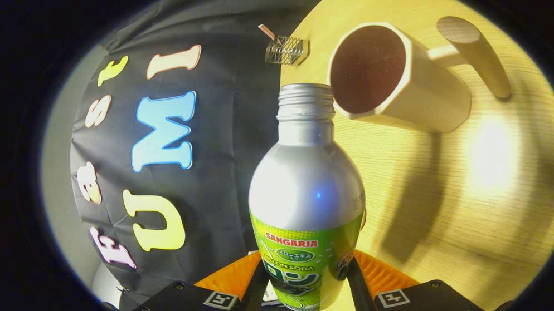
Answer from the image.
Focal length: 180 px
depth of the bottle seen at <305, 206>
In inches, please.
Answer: 2.8 inches
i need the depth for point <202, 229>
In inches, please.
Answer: 24.2 inches
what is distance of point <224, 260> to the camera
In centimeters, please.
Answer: 61.8 centimeters
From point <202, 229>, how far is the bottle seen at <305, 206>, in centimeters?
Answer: 69.2 centimeters
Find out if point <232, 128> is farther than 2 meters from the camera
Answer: No
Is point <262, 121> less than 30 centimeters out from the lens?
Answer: No
